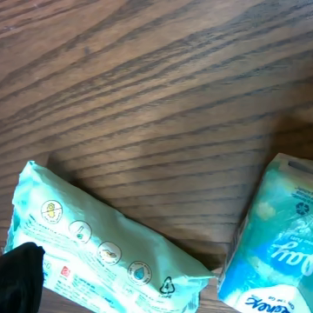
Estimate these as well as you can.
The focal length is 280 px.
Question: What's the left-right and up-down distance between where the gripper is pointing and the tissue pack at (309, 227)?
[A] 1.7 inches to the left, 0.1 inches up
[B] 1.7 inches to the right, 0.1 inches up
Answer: B

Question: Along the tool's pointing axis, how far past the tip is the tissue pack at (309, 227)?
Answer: 0.5 inches

